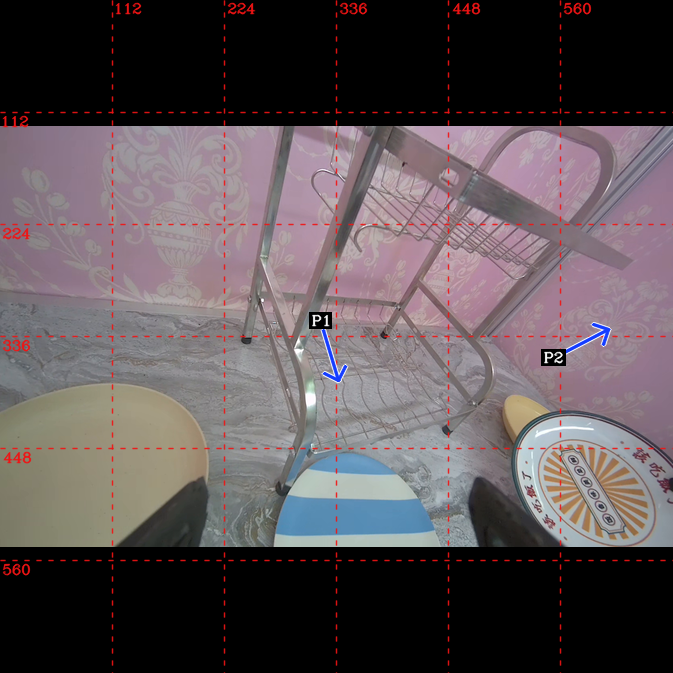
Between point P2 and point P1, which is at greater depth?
point P2
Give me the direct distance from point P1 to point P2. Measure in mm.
696 mm
